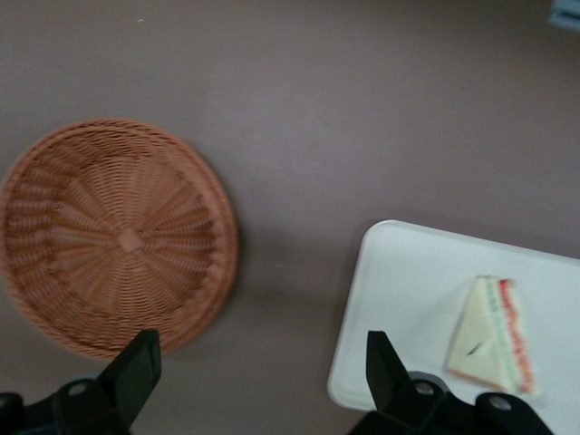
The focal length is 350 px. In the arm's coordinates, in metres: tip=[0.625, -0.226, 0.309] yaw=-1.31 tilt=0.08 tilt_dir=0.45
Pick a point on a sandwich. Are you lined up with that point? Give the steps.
Sandwich: at (489, 334)
Spot straight below the gripper: (285, 242)
Error right in the picture ≈ 0.264 m
Error up in the picture ≈ -0.123 m
Picture right, in the arm's axes = (cos(yaw), sin(yaw)) = (cos(-1.31), sin(-1.31)) = (0.258, -0.966)
Picture up, in the arm's axes = (-sin(yaw), cos(yaw)) = (0.966, 0.258)
Move = error right × picture right + error up × picture up = 0.264 × (0.258, -0.966) + (-0.123) × (0.966, 0.258) = (-0.051, -0.287) m
Goal = tip + move = (0.625, -0.226) + (-0.051, -0.287) = (0.574, -0.513) m
Length of the move = √((-0.051)² + (-0.287)²) = 0.291 m
Lined up (within 0.02 m)? 0.291 ≥ 0.02, so no
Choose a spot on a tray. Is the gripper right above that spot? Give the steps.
Tray: at (400, 290)
Spot straight below the gripper: (285, 242)
Error right in the picture ≈ 0.151 m
Error up in the picture ≈ -0.067 m
Picture right, in the arm's axes = (cos(yaw), sin(yaw)) = (cos(-1.31), sin(-1.31)) = (0.258, -0.966)
Picture up, in the arm's axes = (-sin(yaw), cos(yaw)) = (0.966, 0.258)
Move = error right × picture right + error up × picture up = 0.151 × (0.258, -0.966) + (-0.067) × (0.966, 0.258) = (-0.026, -0.163) m
Goal = tip + move = (0.625, -0.226) + (-0.026, -0.163) = (0.599, -0.389) m
Length of the move = √((-0.026)² + (-0.163)²) = 0.165 m
Lined up (within 0.02 m)? 0.165 ≥ 0.02, so no
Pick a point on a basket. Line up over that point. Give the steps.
Basket: at (118, 236)
Spot straight below the gripper: (285, 242)
Error right in the picture ≈ -0.216 m
Error up in the picture ≈ 0.012 m
Picture right, in the arm's axes = (cos(yaw), sin(yaw)) = (cos(-1.31), sin(-1.31)) = (0.258, -0.966)
Picture up, in the arm's axes = (-sin(yaw), cos(yaw)) = (0.966, 0.258)
Move = error right × picture right + error up × picture up = -0.216 × (0.258, -0.966) + 0.012 × (0.966, 0.258) = (-0.044, 0.212) m
Goal = tip + move = (0.625, -0.226) + (-0.044, 0.212) = (0.581, -0.014) m
Length of the move = √((-0.044)² + 0.212²) = 0.217 m
Already lined up (within 0.02 m)? 0.217 ≥ 0.02, so no
